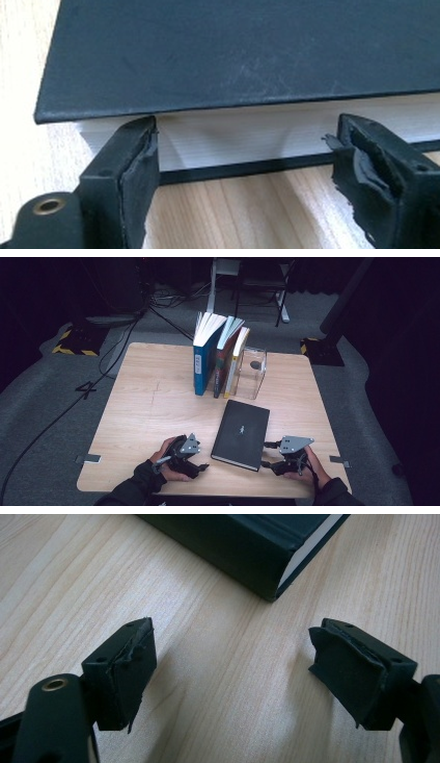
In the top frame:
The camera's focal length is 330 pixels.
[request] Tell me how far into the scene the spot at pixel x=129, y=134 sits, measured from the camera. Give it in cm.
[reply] 8.2 cm
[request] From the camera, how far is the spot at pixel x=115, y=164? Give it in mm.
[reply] 69 mm
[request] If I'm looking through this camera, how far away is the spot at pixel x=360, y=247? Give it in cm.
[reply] 11.2 cm
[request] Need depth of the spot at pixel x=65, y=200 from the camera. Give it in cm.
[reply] 6.4 cm
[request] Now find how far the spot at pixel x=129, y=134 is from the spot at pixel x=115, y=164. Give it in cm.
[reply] 1.5 cm
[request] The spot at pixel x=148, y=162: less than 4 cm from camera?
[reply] no
